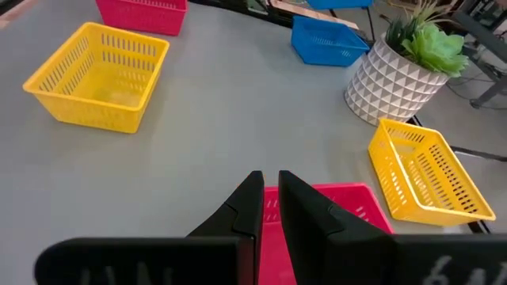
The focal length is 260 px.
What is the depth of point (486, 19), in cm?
291.1
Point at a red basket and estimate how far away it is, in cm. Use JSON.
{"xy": [154, 16], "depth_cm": 44.1}
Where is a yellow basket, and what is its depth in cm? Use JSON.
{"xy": [92, 84], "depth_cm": 35.0}
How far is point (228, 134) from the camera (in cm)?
35.6
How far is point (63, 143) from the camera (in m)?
0.283
